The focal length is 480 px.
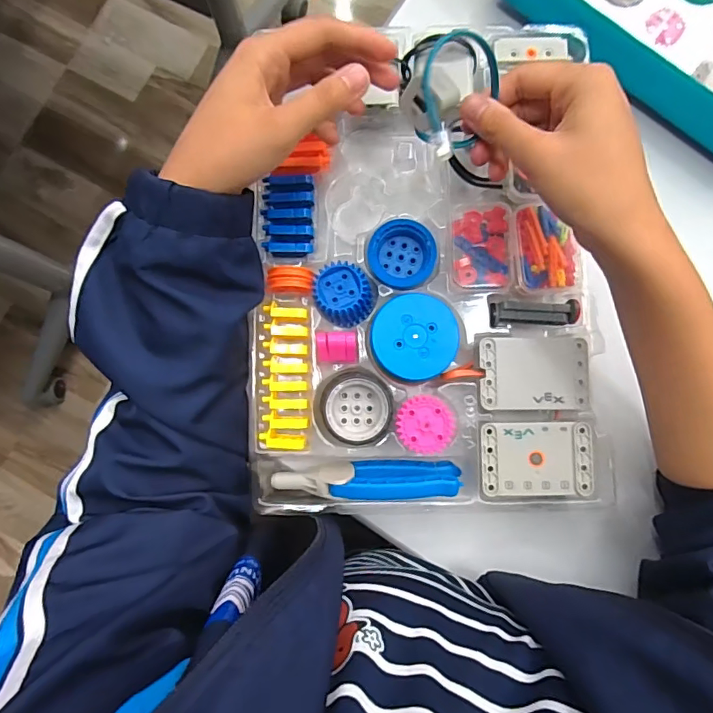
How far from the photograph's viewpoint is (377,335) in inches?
13.23

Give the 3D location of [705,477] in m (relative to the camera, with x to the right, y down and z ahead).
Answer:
(0.212, 0.073, 0.294)

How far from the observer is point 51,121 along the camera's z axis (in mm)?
943

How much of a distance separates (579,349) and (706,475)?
0.10 metres

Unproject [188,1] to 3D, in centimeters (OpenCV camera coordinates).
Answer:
(-28.2, -59.5, 81.0)

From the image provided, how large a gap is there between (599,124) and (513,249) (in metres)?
0.11

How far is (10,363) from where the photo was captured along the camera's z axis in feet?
3.35

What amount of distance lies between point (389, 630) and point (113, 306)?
0.797 ft

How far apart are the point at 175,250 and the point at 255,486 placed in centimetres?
16.4

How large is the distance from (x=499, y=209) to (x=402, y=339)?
4.70 inches

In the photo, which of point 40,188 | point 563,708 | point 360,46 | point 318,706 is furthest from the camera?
point 40,188

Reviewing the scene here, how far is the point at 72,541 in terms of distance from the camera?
28.7 centimetres

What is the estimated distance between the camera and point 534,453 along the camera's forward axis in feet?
1.09

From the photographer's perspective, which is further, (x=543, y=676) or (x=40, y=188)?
(x=40, y=188)

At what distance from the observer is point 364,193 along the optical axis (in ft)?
1.26

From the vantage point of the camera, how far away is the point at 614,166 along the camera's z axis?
9.86 inches

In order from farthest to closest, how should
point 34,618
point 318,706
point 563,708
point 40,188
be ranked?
point 40,188
point 34,618
point 563,708
point 318,706

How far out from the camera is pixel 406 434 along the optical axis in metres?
0.33

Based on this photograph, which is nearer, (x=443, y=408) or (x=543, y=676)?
(x=543, y=676)

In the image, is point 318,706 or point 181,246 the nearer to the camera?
point 318,706

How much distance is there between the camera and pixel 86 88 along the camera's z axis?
40.11 inches

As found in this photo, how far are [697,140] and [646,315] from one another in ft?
0.64

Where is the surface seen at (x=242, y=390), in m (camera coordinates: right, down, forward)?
(-0.080, 0.024, 0.339)
